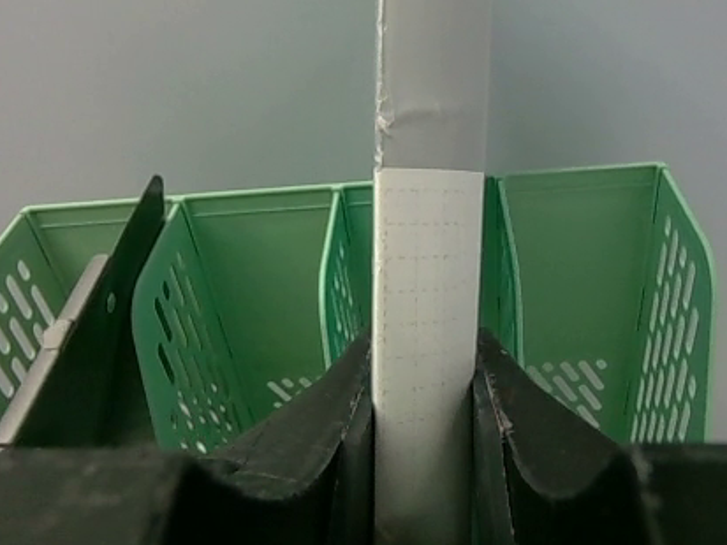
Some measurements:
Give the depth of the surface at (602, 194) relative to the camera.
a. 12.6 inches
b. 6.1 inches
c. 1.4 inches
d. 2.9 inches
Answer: a
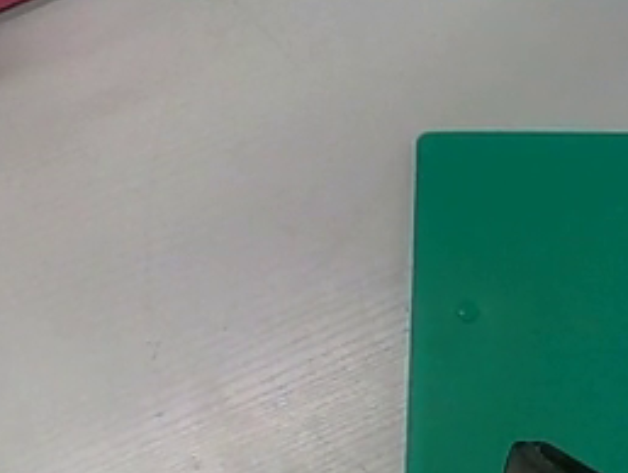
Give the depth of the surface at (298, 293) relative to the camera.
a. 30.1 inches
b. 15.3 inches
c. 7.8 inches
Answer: b
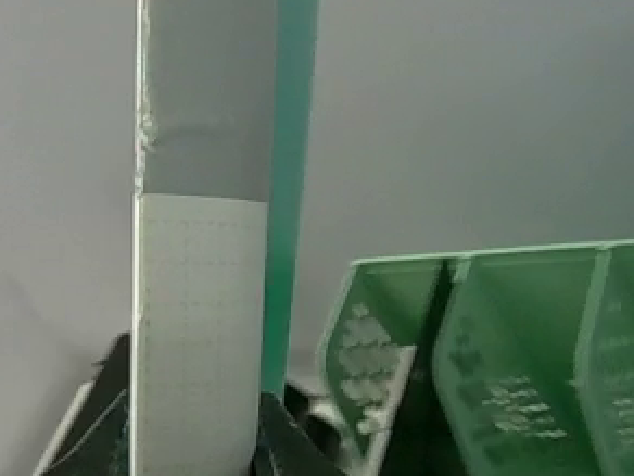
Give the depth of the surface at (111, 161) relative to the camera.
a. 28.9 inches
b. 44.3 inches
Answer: a
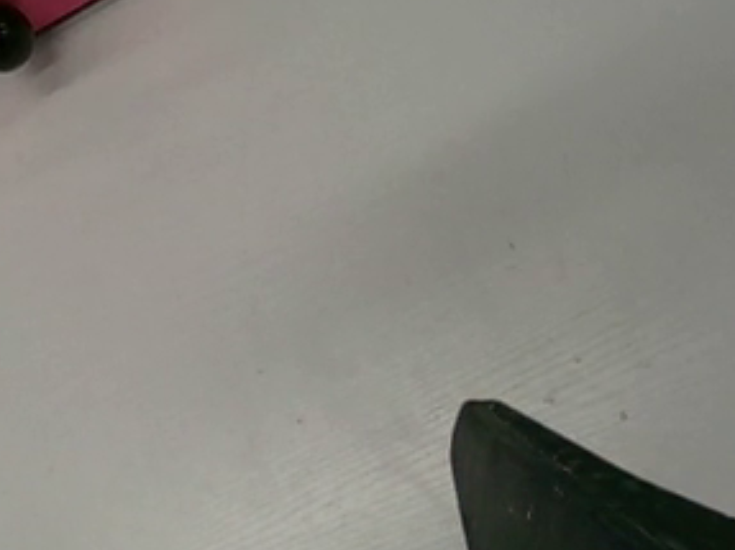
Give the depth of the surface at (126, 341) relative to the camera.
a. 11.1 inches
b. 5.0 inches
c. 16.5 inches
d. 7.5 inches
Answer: c
